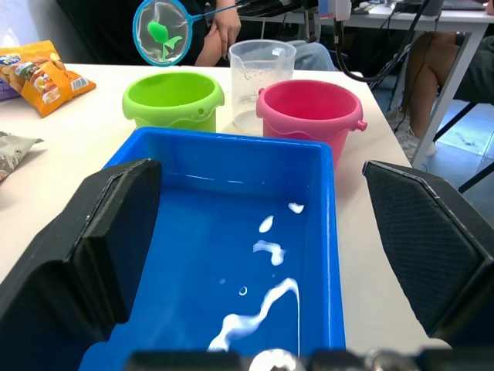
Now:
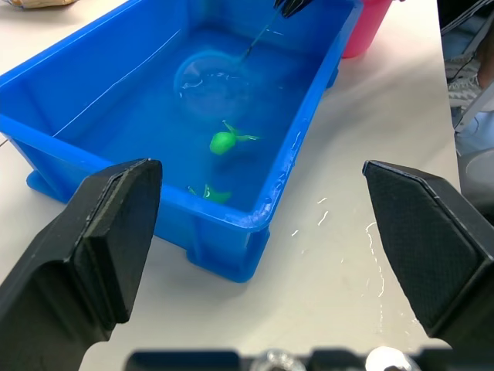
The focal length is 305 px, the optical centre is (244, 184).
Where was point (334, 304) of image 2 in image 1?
out of view
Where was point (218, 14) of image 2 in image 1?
[164, 165]
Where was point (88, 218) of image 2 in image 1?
on the gripper
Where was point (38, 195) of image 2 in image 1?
out of view
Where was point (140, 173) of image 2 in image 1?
on the gripper
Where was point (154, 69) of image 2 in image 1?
hidden
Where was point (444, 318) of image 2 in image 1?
on the gripper
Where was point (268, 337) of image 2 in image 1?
out of view
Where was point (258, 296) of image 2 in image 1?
out of view
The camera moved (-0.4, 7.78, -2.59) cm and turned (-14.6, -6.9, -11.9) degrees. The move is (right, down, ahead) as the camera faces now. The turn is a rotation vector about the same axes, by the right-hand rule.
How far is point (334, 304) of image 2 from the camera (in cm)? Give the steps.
Match in image 1: out of view, so can't triangulate
Depth ~ 20.4 cm
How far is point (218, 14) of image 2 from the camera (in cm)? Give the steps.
Match in image 1: (164, 165)
Lens distortion: small
With the camera's turn undone = (164, 165) rotated by (14.6, 6.9, 11.9) degrees = (213, 73)
Parallax in y = 73 - 14 = 59 px
Pixels from centre = 73 - 184 = -111 px
Depth = (focal length * move down - pixels from centre * move ahead) / parallax = (305 * 7.78 - (-111) * (-2.59)) / 59 = (2372.9 - 287.49) / 59 = 2085.41 / 59 = 35.3 cm
